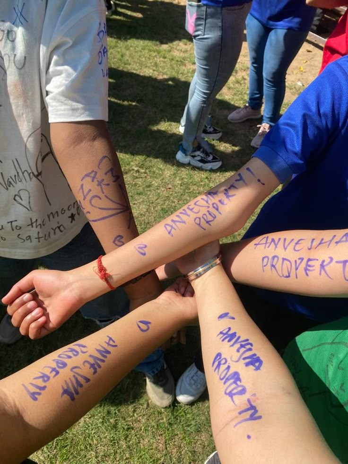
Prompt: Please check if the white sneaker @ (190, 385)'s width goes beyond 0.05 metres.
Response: yes

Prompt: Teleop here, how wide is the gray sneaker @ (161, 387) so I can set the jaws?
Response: 0.11 metres

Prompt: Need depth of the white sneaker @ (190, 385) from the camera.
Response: 2.09 metres

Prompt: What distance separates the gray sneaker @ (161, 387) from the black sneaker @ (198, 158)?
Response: 1.49 metres

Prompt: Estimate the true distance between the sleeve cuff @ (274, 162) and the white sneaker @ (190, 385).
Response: 1.01 metres

